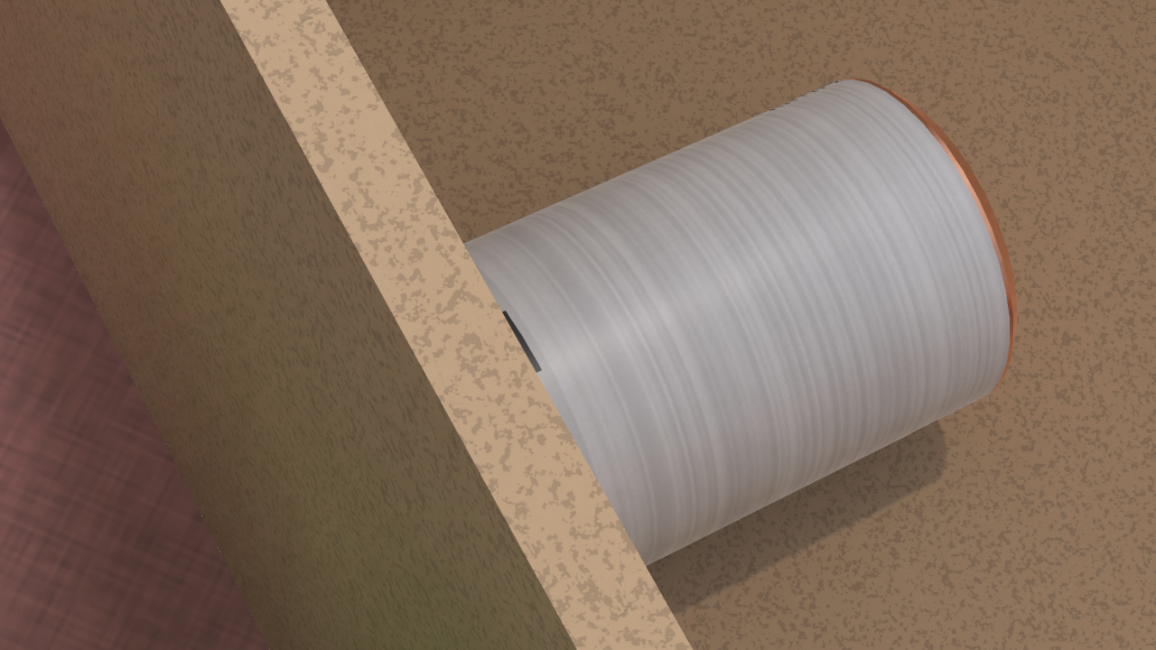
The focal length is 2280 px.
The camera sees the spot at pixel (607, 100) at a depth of 53.0 cm.
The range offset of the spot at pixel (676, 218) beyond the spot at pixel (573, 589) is 18.5 cm.
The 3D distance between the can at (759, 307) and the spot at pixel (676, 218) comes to 2.4 cm.
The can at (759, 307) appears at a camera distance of 43.4 cm.
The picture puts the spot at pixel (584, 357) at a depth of 42.4 cm.
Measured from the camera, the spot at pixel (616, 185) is 45.5 cm away.
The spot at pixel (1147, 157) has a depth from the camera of 54.6 cm.
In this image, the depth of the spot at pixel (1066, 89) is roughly 55.0 cm.
